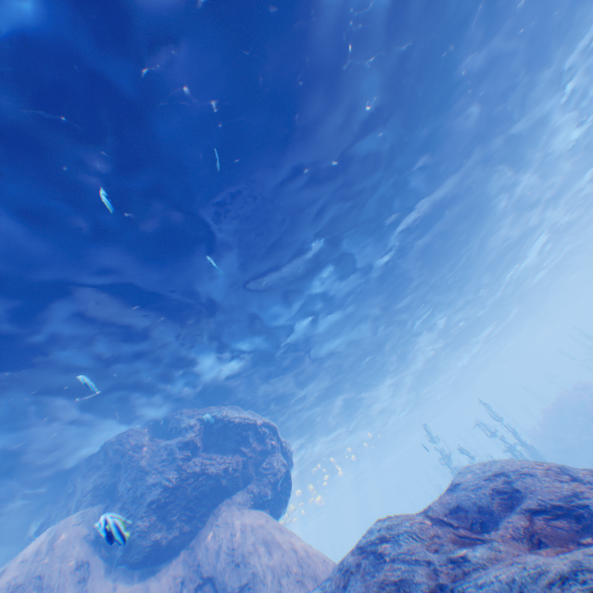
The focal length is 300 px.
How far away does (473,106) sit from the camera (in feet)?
33.7

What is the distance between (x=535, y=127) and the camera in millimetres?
13008

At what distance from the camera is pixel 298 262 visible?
1062cm

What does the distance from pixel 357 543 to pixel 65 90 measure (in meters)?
9.87

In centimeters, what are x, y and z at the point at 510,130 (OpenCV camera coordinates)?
(878, -684, 1220)

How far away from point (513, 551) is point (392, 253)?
10889mm

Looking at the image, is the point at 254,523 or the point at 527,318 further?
the point at 527,318

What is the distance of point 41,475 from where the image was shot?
10.6 meters

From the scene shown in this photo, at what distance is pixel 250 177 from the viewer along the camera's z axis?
7.70 m

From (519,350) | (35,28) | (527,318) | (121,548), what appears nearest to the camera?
(35,28)

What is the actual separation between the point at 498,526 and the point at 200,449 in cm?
933

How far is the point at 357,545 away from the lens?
580cm

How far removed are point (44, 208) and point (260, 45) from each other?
17.8 ft

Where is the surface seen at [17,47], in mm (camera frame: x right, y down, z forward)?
(-4244, -3779, 4504)

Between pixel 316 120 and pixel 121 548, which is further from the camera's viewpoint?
pixel 121 548

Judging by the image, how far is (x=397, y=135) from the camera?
934 centimetres

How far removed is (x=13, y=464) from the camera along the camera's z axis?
31.5 feet

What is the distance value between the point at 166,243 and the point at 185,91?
11.2ft

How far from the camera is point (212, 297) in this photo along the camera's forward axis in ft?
31.4

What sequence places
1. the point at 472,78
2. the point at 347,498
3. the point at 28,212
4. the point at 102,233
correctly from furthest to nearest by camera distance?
the point at 347,498 → the point at 472,78 → the point at 102,233 → the point at 28,212

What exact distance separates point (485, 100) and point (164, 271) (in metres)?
12.1

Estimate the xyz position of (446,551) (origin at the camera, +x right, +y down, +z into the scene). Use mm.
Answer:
(2279, 3888, 4516)
